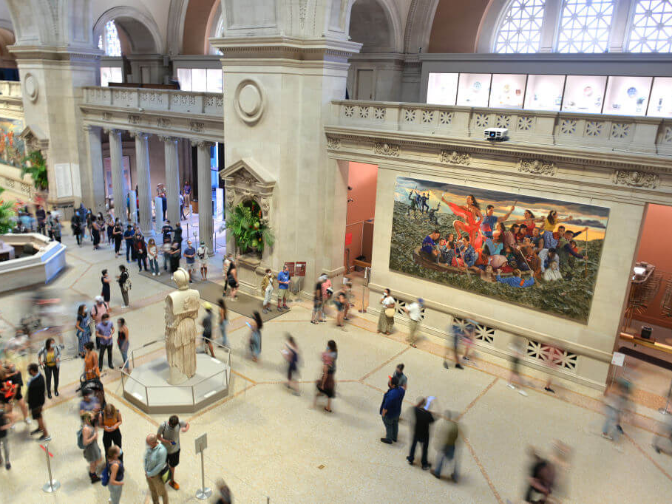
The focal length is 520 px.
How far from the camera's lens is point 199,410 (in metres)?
9.76

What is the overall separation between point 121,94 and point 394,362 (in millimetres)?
15546

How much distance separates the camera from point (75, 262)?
58.5 ft

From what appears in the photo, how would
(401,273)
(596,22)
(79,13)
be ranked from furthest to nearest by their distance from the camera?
(79,13) → (596,22) → (401,273)

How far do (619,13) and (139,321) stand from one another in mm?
16779

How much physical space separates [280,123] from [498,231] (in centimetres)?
643

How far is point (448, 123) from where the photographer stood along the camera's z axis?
12348mm

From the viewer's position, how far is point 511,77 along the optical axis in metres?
17.6

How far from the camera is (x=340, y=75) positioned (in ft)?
47.9

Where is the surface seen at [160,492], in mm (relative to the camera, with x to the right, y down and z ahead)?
(-2390, 3266, 6994)

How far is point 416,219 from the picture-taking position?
13215 mm

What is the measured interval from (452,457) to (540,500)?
134cm

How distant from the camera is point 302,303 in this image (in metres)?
15.3

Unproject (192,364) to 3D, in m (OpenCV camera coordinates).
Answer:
(-2.80, 2.20, 10.07)

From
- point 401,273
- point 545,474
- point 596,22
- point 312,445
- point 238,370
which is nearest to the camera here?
point 545,474

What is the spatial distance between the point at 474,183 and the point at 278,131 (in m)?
5.53

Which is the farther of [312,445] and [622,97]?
[622,97]

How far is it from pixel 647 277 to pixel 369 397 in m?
8.38

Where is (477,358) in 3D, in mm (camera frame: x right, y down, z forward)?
(3357, 2543, 12469)

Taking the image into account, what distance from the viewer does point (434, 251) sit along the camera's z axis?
1305 centimetres

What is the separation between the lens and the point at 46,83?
69.8 ft

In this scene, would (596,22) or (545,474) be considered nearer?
(545,474)

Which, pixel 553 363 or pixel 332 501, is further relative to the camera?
pixel 553 363
